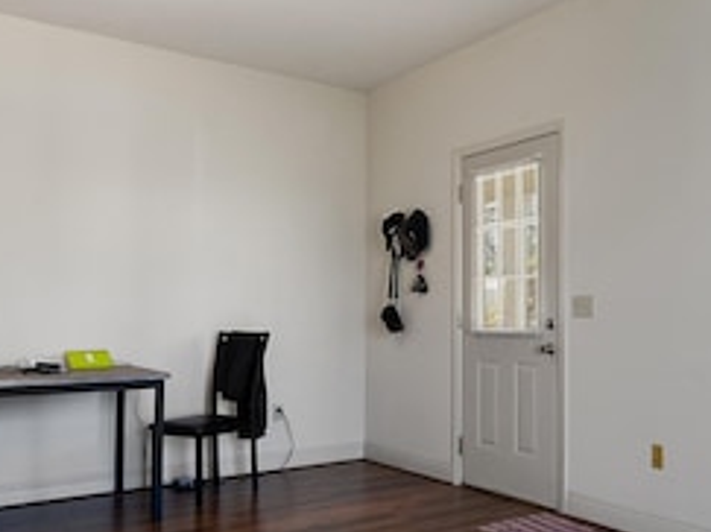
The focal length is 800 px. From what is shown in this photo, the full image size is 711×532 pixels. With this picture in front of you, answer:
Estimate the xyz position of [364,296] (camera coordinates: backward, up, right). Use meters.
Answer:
(-6.14, -0.24, 0.12)

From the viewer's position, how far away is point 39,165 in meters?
5.28

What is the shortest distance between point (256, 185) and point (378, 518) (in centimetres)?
257

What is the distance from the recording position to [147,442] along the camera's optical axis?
5.32 meters

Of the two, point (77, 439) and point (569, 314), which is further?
point (77, 439)

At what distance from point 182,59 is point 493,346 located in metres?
2.74

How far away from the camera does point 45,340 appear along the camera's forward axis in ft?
17.1

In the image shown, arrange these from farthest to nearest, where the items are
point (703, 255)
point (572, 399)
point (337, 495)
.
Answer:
point (337, 495) > point (572, 399) > point (703, 255)

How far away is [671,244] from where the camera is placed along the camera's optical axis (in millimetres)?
3497

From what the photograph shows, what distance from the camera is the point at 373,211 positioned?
611 cm

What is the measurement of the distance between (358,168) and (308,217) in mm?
559

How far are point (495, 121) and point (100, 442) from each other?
10.0 feet

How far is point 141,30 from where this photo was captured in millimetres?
5293

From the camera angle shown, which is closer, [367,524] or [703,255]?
[703,255]

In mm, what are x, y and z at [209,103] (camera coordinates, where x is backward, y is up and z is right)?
(-5741, 1045, -862)

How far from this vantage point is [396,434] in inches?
224

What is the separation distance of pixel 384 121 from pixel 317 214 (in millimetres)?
835

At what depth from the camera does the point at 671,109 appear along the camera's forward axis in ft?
11.6

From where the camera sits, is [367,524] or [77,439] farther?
[77,439]

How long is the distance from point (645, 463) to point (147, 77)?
388cm

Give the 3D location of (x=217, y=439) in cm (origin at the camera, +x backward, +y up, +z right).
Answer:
(-548, -113, -81)

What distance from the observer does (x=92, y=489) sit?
17.3 feet

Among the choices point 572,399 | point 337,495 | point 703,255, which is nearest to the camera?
point 703,255
